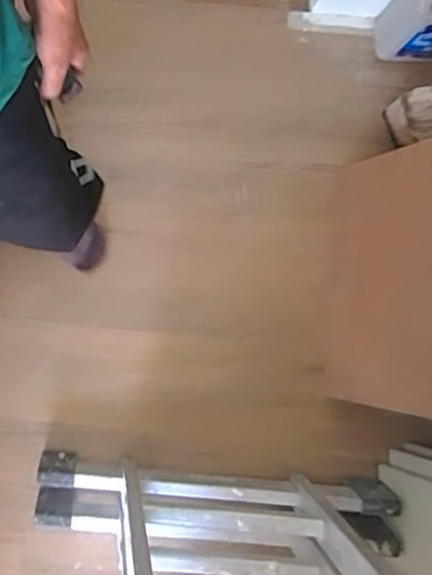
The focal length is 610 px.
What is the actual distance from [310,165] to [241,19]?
0.40 m

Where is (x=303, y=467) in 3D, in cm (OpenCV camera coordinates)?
(15.6, 34.2, 131.9)

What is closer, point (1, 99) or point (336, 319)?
point (1, 99)

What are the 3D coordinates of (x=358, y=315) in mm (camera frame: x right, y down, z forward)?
(268, 45, 1297)

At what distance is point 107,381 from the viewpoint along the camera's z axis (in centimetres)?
133.8

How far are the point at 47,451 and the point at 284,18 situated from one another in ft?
3.63

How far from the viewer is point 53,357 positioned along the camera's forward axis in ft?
4.42

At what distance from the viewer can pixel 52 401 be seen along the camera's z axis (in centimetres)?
132.3

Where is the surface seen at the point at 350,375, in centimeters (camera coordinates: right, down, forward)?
(25.0, 16.1, 131.0)

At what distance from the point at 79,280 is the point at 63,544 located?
526mm

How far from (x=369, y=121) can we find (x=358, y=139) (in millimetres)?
48

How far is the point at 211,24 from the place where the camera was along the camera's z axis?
1437 millimetres

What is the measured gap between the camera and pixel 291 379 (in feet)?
4.44

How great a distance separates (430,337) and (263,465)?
1.354 ft

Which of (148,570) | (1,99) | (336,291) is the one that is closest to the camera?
(1,99)

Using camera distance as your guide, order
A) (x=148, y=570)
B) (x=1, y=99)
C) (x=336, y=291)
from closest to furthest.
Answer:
1. (x=1, y=99)
2. (x=148, y=570)
3. (x=336, y=291)

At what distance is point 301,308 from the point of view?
1358 mm

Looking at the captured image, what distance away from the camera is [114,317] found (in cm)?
135.3

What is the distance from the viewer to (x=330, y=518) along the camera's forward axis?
1.10 metres

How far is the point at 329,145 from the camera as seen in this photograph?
1.44m

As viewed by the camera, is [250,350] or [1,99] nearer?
[1,99]

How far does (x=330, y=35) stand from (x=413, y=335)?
71.9cm

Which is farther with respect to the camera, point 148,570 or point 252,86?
point 252,86
